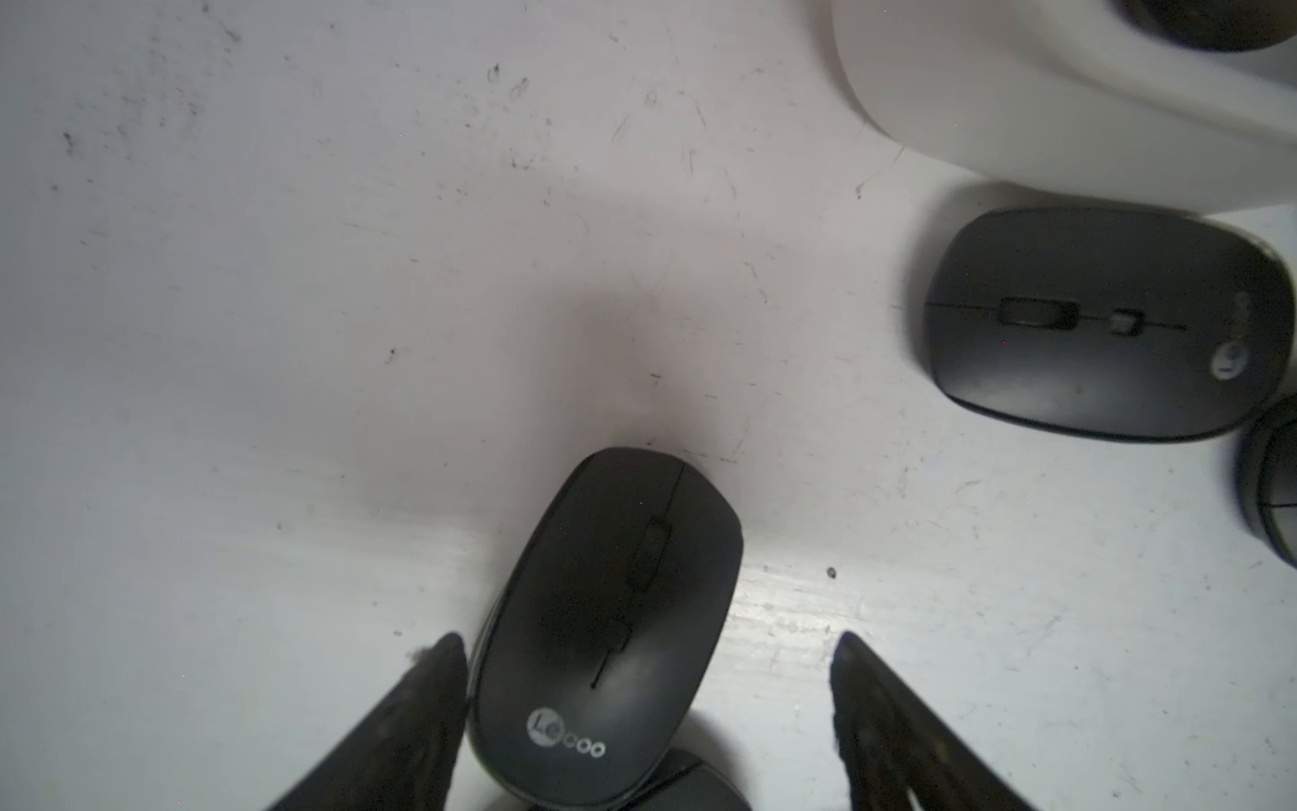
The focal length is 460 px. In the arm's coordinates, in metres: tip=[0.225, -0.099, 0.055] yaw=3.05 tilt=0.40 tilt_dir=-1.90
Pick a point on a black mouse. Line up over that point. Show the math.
Black mouse: pixel (604, 631)
Where the gripper would land: (638, 603)
Error right in the image: about -0.009 m
Error up in the image: about -0.006 m
Image right, in the arm's axes = (cos(yaw), sin(yaw)) = (cos(3.05), sin(3.05)) = (-0.996, 0.091)
Image up, in the arm's axes = (-sin(yaw), cos(yaw)) = (-0.091, -0.996)
Move = error right * image right + error up * image up = -0.009 * (-0.996, 0.091) + (-0.006) * (-0.091, -0.996) = (0.010, 0.005) m
Goal = tip + move = (0.225, -0.099) + (0.010, 0.005) = (0.235, -0.094) m
Distance to move = sqrt(0.010^2 + 0.005^2) = 0.011 m
Already lined up (within 0.02 m)? 0.011 < 0.02, so yes
